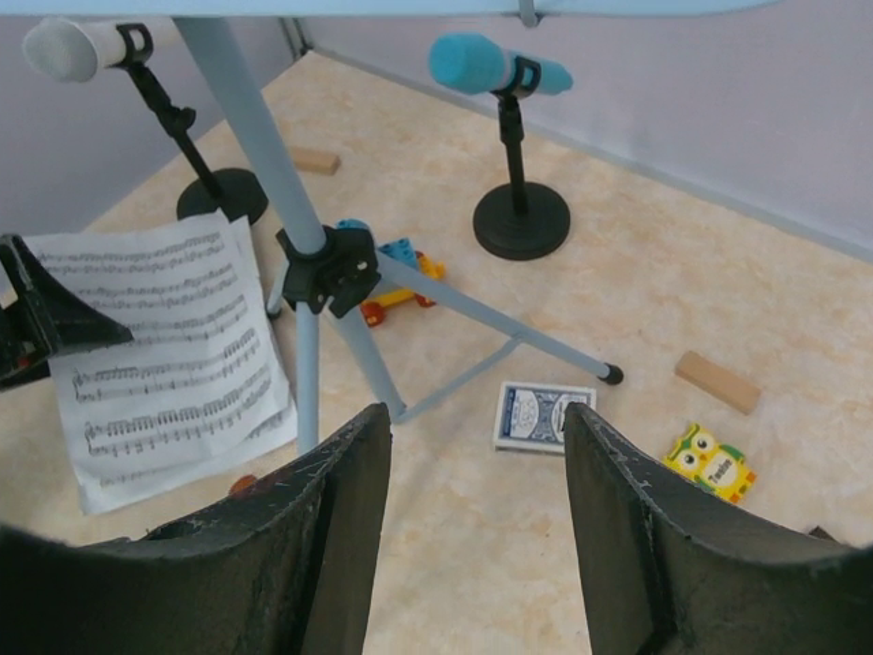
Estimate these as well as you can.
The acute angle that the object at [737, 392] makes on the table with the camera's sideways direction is 41 deg.
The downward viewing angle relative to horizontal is 56 deg.
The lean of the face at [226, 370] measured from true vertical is 83 deg.
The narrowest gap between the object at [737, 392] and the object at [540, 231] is 0.186 m.
